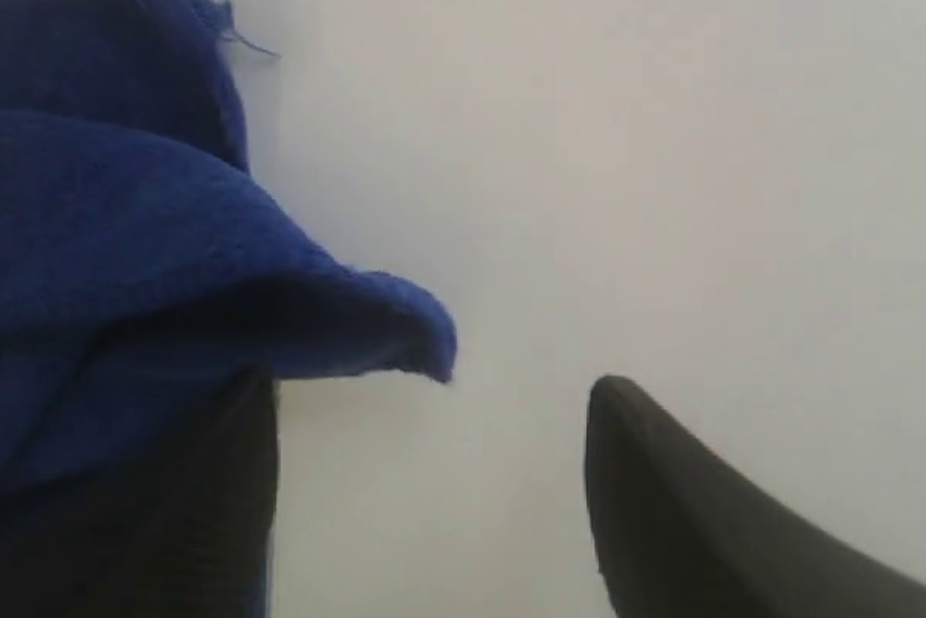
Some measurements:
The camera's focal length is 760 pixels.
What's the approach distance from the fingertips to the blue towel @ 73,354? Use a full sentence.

In the pointing direction, the distance still to close between the jaws and the blue towel @ 73,354 is 1.5 inches.

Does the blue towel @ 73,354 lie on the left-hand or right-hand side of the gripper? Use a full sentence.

Relative to the gripper, the blue towel @ 73,354 is on the left.

